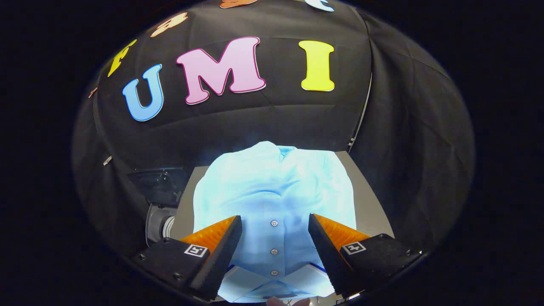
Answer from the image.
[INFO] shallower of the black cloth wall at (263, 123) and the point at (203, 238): the point at (203, 238)
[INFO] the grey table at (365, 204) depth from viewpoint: 19.2 cm
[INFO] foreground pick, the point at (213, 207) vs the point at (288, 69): the point at (213, 207)
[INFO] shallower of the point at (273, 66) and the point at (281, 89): the point at (273, 66)
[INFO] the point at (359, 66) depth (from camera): 43.0 cm
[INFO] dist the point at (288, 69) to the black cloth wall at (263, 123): 29.5 cm
